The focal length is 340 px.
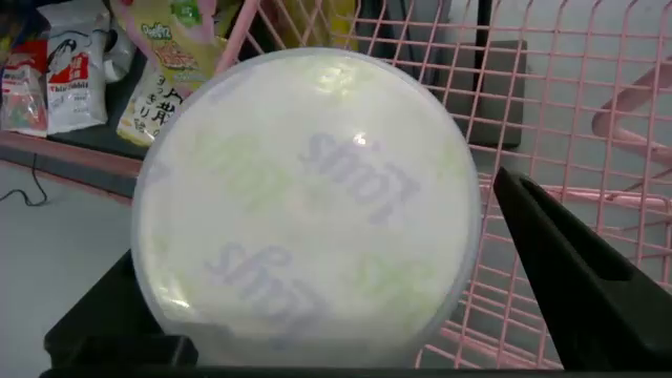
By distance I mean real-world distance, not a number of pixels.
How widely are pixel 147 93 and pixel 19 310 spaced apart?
3.941ft

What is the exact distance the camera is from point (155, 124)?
19.12 inches

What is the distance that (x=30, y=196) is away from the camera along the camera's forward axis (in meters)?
1.302

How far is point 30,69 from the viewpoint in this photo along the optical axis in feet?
1.930

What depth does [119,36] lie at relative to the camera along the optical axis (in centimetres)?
56.2

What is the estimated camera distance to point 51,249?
1.206 metres

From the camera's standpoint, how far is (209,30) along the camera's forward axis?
0.916 feet

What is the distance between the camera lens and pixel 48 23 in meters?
0.608

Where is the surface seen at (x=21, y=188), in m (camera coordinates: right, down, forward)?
(-1.198, -0.015, 1.327)

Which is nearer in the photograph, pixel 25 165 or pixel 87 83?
pixel 87 83

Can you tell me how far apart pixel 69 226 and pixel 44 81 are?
79.6 centimetres

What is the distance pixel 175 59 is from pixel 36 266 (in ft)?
4.255

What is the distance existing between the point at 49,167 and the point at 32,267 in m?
0.359

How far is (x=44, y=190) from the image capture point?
4.206ft

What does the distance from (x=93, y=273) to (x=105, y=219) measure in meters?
0.173

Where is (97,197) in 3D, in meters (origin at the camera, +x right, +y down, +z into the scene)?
(-0.808, 0.020, 1.178)

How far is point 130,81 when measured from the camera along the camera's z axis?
0.572 metres

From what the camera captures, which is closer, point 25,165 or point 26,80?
point 26,80

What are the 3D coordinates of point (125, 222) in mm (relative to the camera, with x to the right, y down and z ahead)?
(-673, 97, 1115)

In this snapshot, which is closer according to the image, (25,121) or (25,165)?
(25,121)

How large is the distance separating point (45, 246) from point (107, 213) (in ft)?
0.988
